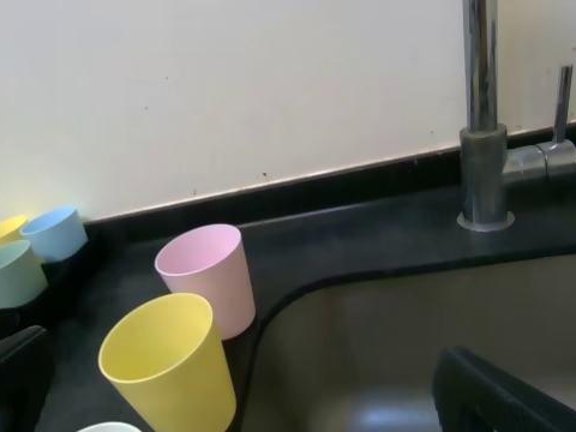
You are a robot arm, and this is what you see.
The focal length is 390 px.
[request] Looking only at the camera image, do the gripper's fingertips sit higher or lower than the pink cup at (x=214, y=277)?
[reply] lower
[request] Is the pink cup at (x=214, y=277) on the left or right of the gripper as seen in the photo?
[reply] left
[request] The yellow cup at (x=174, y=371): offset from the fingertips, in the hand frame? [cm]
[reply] left: 4.0, then down: 10.3, then forward: 8.4
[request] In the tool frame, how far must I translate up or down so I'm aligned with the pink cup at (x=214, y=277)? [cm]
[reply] down: 11.1
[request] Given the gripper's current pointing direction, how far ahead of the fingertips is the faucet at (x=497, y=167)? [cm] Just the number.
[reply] 27.2
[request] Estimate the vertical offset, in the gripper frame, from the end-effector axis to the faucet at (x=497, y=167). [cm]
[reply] down: 5.0
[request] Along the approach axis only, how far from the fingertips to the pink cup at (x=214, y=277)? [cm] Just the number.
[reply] 18.2
